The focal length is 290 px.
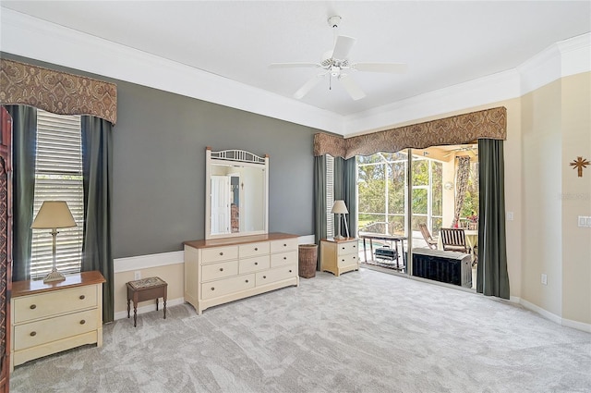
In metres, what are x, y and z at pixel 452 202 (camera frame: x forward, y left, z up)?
(4.71, -2.54, -0.10)

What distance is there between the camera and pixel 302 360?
95.7 inches

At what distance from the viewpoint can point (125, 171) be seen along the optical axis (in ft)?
10.8

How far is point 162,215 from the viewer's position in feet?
11.7

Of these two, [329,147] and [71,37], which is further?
[329,147]

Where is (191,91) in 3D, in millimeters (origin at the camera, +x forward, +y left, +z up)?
(3791, 1349, 1367)

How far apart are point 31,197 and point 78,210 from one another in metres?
0.38

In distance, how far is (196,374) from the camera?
2.23m

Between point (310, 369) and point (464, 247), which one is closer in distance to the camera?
point (310, 369)

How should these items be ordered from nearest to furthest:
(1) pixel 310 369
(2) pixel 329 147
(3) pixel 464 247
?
(1) pixel 310 369 < (3) pixel 464 247 < (2) pixel 329 147

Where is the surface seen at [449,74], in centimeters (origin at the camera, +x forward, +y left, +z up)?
(390, -206, 163)

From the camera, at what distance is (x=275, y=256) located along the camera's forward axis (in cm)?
411

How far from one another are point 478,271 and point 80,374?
180 inches

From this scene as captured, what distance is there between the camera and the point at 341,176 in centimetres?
587

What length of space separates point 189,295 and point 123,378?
4.63 feet

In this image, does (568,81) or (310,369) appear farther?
(568,81)

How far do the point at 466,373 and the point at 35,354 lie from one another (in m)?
3.41

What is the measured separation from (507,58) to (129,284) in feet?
16.5

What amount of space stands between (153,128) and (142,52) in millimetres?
846

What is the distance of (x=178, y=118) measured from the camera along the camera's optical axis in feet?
12.1

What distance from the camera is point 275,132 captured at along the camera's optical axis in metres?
4.81

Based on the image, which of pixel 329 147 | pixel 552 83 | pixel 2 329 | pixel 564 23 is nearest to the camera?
pixel 2 329

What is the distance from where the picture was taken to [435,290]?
427cm
